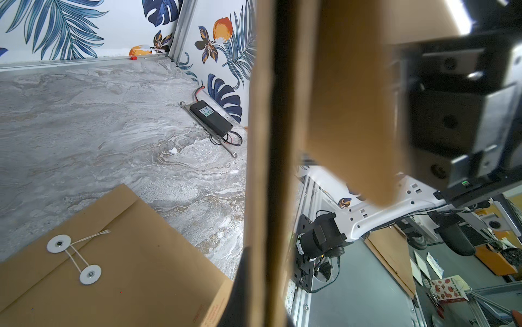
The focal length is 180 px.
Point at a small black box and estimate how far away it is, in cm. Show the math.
Position in the image: (209, 116)
Edge pixels: (195, 103), (227, 132)
Apparent size = √((227 − 195)² + (132 − 103)²) = 43 px
Real size ≈ 14.1 cm
Distance = focal length × real size ÷ apparent size = 180 × 14.1 ÷ 43 = 59.0 cm
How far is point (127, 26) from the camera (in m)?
0.55
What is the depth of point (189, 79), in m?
0.71
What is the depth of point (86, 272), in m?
0.27
